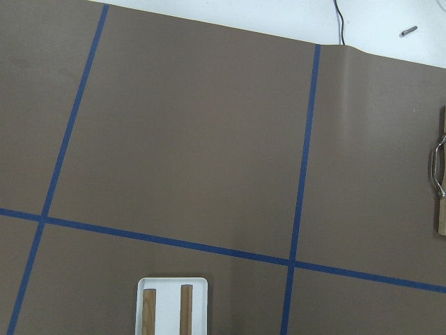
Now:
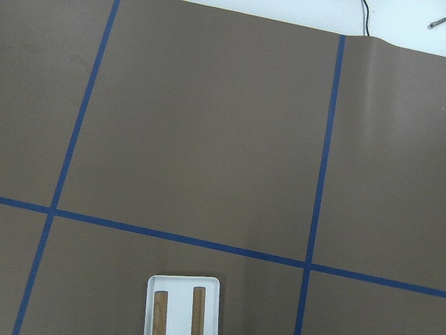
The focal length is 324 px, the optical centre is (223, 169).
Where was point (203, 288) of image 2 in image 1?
[191, 285]
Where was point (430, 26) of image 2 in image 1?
[401, 35]
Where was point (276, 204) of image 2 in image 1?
[260, 205]
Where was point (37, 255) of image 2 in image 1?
[29, 261]
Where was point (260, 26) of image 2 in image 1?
[240, 38]
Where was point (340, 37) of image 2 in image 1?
[315, 46]
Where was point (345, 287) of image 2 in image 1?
[328, 282]
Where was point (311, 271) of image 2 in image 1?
[295, 269]
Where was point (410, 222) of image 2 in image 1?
[387, 219]
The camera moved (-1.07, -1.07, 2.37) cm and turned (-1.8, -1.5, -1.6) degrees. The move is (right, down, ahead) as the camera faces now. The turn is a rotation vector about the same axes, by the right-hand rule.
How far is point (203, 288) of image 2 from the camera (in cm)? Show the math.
In image 1: (191, 285)
Lens distortion: small
Without the rotation = (191, 285) rotated by (1.8, 1.5, 1.6) degrees = (197, 273)
Shift in y = 273 − 288 = -15 px
Pixels from centre = 273 − 169 = 104 px
Depth = (focal length × move down − pixels from centre × move ahead) / shift = (324 × (-1.07) − 104 × 2.37) / (-15) = (-346.68 − 246.48) / (-15) = -593.16 / (-15) = 39.5 cm
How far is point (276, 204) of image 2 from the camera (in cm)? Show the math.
In image 1: (260, 205)
Lens distortion: small
Without the rotation = (260, 205) rotated by (1.8, 1.5, 1.6) degrees = (268, 196)
Shift in x = 268 − 276 = -8 px, too small to triangulate
Estimated depth ≈ 51.4 cm
